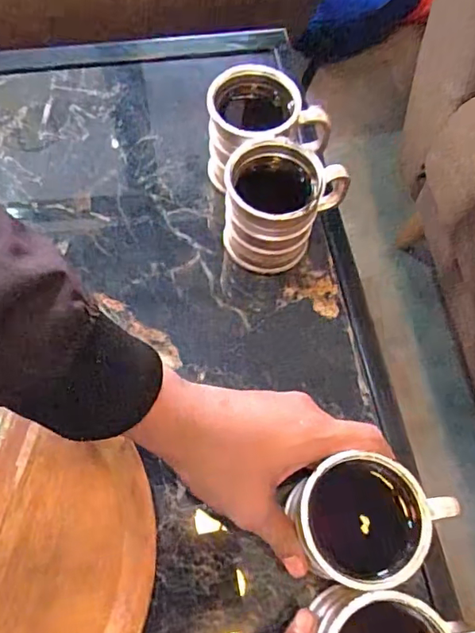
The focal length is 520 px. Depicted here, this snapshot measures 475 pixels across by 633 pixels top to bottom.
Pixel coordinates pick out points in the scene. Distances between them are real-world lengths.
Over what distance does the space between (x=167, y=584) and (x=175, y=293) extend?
0.224m

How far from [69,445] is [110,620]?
0.119m

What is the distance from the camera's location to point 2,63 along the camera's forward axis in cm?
54.3

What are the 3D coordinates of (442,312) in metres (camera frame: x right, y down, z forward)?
(0.378, -0.007, 0.958)

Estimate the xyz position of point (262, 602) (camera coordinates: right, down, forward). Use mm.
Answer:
(17, 196, 352)

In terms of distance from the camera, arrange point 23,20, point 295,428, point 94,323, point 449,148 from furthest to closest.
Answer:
point 23,20
point 449,148
point 295,428
point 94,323

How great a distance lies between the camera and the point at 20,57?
54.5 cm

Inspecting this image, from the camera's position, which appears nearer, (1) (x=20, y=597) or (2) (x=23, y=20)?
(1) (x=20, y=597)

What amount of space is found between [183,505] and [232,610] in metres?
0.076

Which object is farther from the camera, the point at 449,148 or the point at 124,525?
the point at 449,148

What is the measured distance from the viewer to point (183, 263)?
0.454 meters

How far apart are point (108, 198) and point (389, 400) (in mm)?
558

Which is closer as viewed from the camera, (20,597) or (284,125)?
(20,597)

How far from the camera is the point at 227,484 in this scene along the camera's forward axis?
0.302m

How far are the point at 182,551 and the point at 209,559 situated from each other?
20 mm

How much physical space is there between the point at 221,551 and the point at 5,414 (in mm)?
189

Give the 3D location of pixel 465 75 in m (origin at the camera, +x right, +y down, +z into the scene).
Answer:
(0.308, -0.327, 0.710)

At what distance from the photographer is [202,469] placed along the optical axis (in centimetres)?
30.1

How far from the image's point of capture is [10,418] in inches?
15.28

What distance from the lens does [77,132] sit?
0.511 metres

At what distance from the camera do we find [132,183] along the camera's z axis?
0.488 metres

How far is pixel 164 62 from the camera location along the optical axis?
0.555 m

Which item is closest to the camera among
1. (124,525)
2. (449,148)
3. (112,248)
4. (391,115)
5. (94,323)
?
(94,323)
